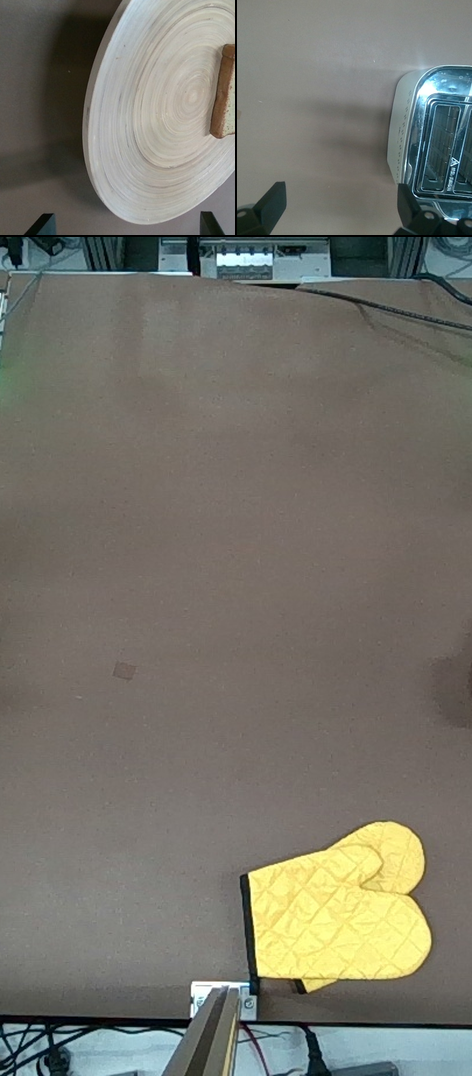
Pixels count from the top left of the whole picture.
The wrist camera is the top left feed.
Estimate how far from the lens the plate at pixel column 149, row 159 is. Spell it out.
twenty-six centimetres
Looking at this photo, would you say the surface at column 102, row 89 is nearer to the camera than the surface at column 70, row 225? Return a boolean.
true
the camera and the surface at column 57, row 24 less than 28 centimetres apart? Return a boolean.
true
